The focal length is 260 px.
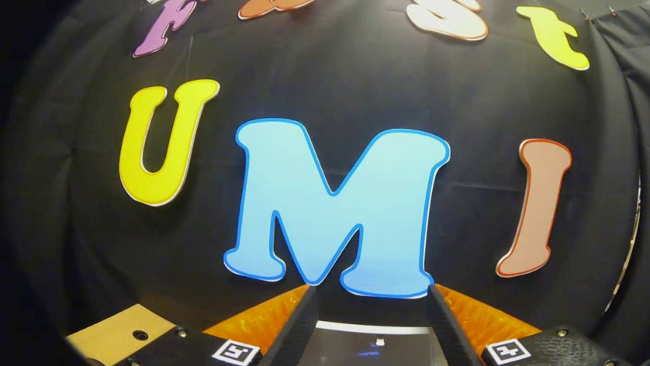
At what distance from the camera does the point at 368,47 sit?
1.233ft

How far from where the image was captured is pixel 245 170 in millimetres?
389

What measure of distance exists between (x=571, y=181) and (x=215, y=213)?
26.41 inches

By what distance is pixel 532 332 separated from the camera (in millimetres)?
58

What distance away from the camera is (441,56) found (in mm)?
351

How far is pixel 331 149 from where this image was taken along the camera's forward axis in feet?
1.203

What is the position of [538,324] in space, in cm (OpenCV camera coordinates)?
(46.9, 38.4, 31.4)

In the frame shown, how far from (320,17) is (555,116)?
0.522 meters

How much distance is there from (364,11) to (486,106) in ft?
1.077

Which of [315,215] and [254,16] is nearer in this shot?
[315,215]

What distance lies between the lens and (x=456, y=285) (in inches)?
13.25

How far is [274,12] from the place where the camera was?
16.69 inches

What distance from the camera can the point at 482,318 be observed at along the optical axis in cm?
8.3

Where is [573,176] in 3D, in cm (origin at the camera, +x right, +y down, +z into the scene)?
(46.9, -1.7, 29.3)

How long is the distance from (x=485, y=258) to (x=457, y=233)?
0.082 m

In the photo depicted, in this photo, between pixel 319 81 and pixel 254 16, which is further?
pixel 254 16

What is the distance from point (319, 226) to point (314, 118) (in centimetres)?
18.7

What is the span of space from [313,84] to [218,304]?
1.682ft

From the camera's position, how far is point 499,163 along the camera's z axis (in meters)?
0.321

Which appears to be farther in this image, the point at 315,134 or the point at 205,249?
the point at 205,249

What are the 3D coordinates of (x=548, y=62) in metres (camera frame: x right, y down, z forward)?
(0.459, -0.308, 0.302)
